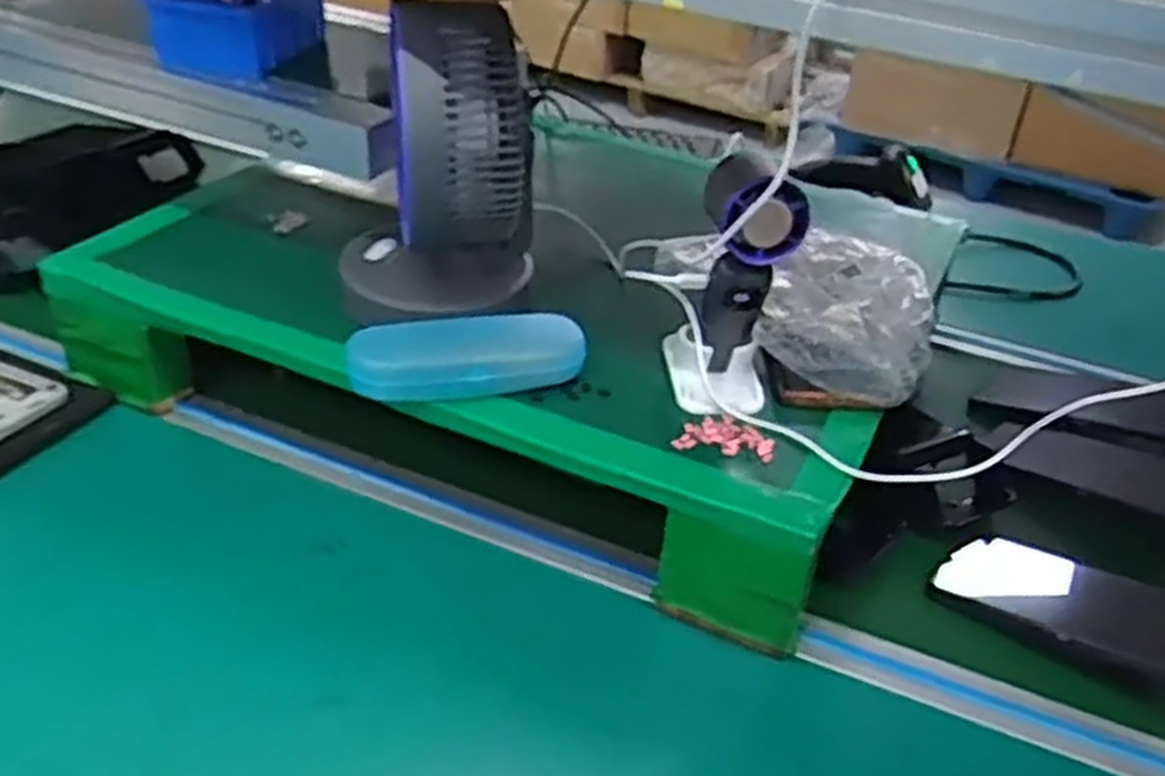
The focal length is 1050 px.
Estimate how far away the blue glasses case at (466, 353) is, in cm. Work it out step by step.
Edge pixels: (345, 367), (587, 350)
True span ≈ 15.8 cm
Span in pixels = √((587 − 345)² + (367 − 350)²) = 243 px
Depth = focal length × true span ÷ span in pixels = 1050 × 15.8 ÷ 243 = 68.3 cm
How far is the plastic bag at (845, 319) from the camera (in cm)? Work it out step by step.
Edge pixels: (764, 300), (930, 352)
True span ≈ 12.3 cm
Span in pixels = √((930 − 764)² + (352 − 300)²) = 174 px
Depth = focal length × true span ÷ span in pixels = 1050 × 12.3 ÷ 174 = 74.2 cm
